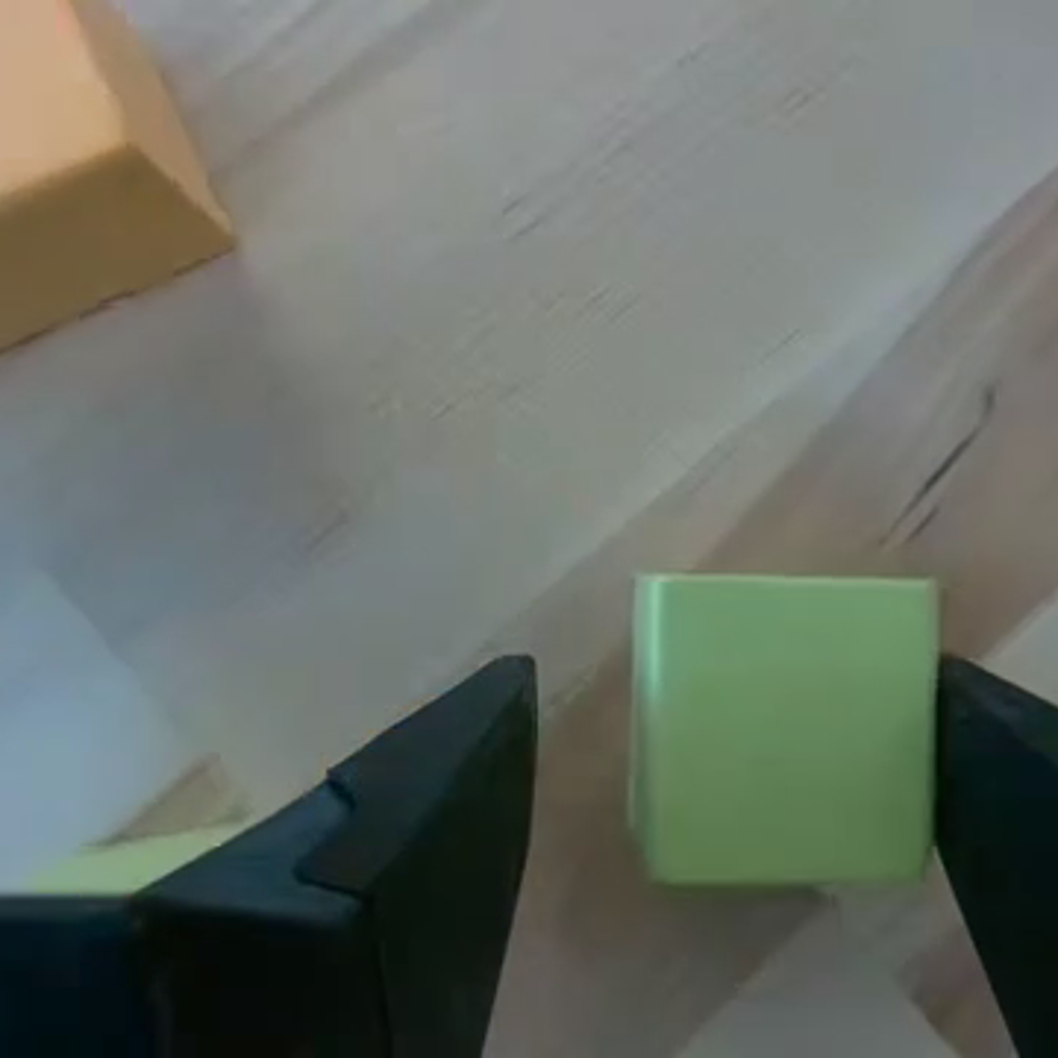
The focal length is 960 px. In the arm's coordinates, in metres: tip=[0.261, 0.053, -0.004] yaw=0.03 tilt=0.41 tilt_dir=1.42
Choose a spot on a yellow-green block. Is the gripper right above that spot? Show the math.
Yellow-green block: at (783, 730)
Where the gripper would land: (738, 703)
Gap right in the picture ≈ 0.003 m
Gap up in the picture ≈ -0.001 m
Picture right, in the arm's axes = (cos(yaw), sin(yaw)) = (cos(0.03), sin(0.03)) = (1.000, 0.030)
Picture up, in the arm's axes = (-sin(yaw), cos(yaw)) = (-0.030, 1.000)
Move = gap right * picture right + gap up * picture up = 0.003 * (1.000, 0.030) + (-0.001) * (-0.030, 1.000) = (0.003, -0.001) m
New position = tip + move = (0.261, 0.053) + (0.003, -0.001) = (0.264, 0.052) m
Distance to move = sqrt(0.003^2 + (-0.001)^2) = 0.003 m
Lined up (within 0.02 m)? 0.003 < 0.02, so yes
